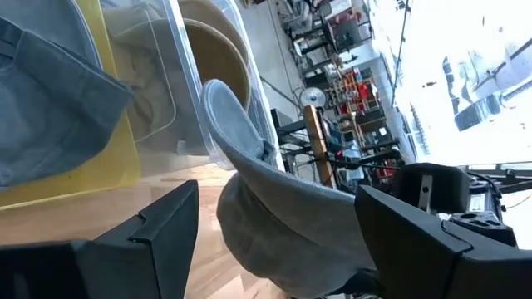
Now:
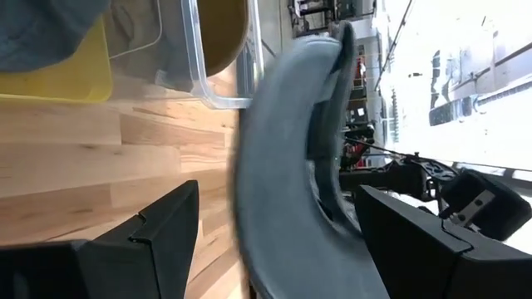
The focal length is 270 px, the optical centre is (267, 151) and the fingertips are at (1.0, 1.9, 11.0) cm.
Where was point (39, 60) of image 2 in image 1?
[79, 158]
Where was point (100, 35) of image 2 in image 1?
[126, 125]
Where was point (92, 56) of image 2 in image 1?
[121, 144]
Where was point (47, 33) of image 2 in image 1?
[84, 134]
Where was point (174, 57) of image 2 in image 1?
[189, 127]
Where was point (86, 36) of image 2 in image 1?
[115, 129]
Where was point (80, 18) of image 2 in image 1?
[109, 116]
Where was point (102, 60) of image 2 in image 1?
[130, 145]
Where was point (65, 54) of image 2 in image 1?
[99, 148]
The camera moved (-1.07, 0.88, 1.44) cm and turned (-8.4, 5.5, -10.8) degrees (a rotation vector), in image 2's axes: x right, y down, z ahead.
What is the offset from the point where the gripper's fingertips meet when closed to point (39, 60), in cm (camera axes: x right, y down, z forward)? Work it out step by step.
In image 1: (79, 158)
Lens distortion: small
Corrected for the turn = (79, 158) rotated by (8.4, -5.5, 10.8) degrees = (40, 76)
Parallax in y = 76 − 60 = 16 px
Pixels from centre = 76 − 151 = -75 px
Depth = (focal length × move down − pixels from centre × move ahead) / parallax = (270 × 0.88 − (-75) × 1.44) / 16 = (237.6 − (-108)) / 16 = 345.6 / 16 = 21.6 cm
Right of the camera ≈ -18.5 cm
Down from the camera ≈ -7.4 cm
Offset = (right, down, depth) − fingertips = (-18.5, -7.4, 21.6) − (1.0, 1.9, 11.0) = (-19.5, -9.3, 10.6) cm
Would the fingertips close on that exact spot? no
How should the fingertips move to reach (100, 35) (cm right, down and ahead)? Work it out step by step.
In image 1: (126, 125)
Lens distortion: small, but the point shifts too little to triangulate reliably
Depth by eye ≈ 23.1 cm
Right of the camera ≈ -14.5 cm
Down from the camera ≈ -10.1 cm
Offset = (right, down, depth) − fingertips = (-14.5, -10.1, 23.1) − (1.0, 1.9, 11.0) = (-15.5, -12.0, 12.1) cm
Would the fingertips close on that exact spot? no
